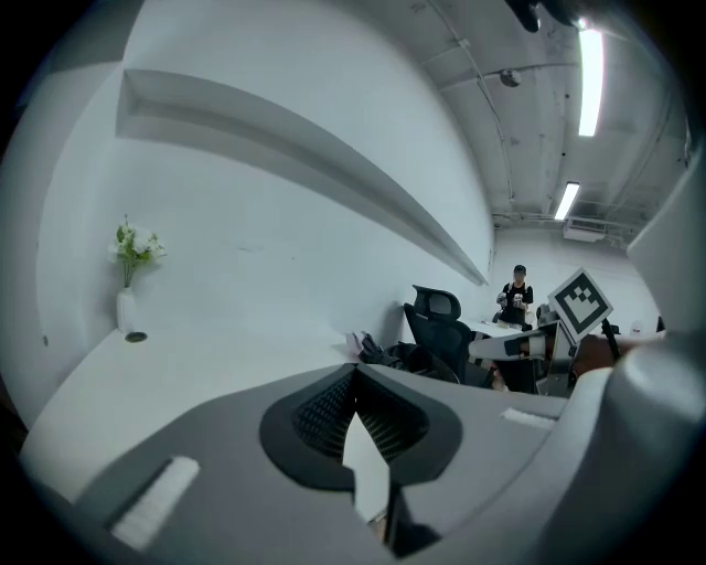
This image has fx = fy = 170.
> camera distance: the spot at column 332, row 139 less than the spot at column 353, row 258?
yes
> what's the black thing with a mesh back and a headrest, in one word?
chair
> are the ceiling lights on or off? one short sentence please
the ceiling lights are on.
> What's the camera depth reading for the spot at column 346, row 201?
28.0in
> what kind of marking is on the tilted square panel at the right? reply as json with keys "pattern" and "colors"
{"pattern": "blocky square marker", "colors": ["black", "white"]}
